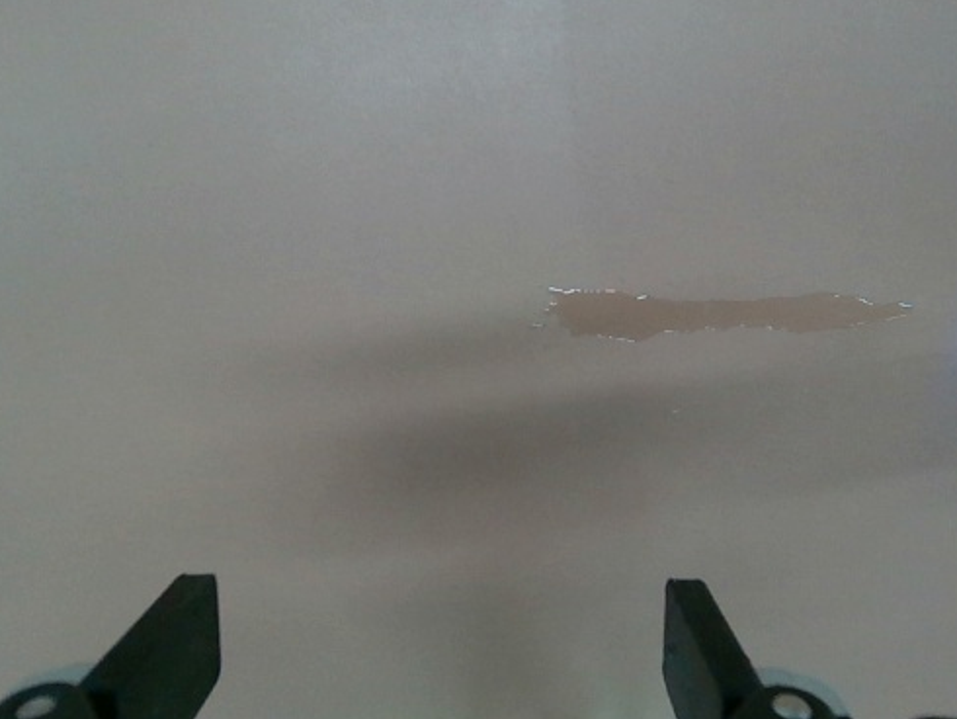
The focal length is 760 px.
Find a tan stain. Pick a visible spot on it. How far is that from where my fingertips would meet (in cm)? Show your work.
Where the fingertips would meet: pixel (444, 595), depth: about 16.4 cm
Tan stain: pixel (618, 315), depth: about 58.9 cm
Forward = object depth - fingertip depth = 58.9 - 16.4 = 42.5 cm
Right of the fingertips: about 10.8 cm
Down from the fingertips: about -5.7 cm
Straight-line distance = sqrt(forward^2 + right^2 + down^2) = sqrt(42.5^2 + 10.8^2 + (-5.7)^2) = 44.2 cm
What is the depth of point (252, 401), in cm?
60.4
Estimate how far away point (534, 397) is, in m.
0.603
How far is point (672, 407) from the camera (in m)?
0.604
